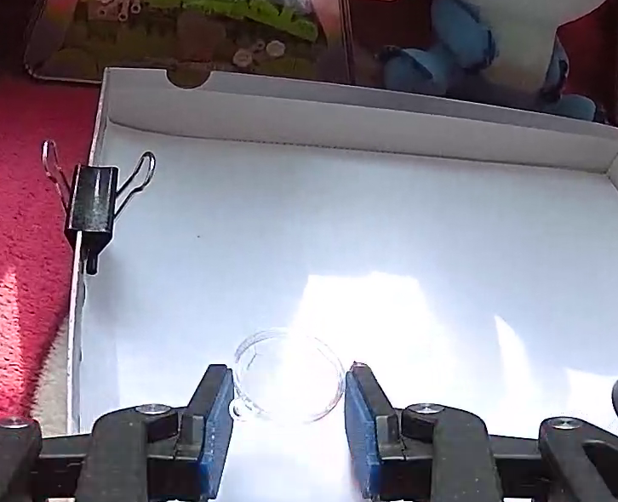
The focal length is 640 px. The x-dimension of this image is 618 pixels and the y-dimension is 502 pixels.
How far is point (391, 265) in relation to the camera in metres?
0.258

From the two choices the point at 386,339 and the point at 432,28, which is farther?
the point at 432,28

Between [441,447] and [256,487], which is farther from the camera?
[256,487]

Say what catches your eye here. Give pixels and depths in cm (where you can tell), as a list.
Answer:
- black binder clip [93,202]: 19.4 cm
- small clear round dish [267,364]

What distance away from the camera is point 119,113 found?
0.899ft

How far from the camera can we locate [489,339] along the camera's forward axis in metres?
0.241

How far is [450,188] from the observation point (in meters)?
0.308

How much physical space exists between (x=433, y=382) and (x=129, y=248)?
120mm

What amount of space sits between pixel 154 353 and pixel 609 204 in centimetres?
27.0

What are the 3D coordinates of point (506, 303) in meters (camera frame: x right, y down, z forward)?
(0.083, 0.022, 0.258)

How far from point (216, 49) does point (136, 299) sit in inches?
6.46

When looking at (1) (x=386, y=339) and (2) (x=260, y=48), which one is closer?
(1) (x=386, y=339)

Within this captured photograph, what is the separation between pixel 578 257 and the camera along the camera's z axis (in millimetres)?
295

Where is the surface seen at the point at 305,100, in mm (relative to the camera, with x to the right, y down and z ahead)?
(-2, -70, 292)

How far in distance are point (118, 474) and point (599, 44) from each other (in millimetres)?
474

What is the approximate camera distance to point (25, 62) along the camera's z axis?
302 millimetres

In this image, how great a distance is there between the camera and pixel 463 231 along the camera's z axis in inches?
11.26

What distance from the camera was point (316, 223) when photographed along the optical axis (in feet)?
0.870
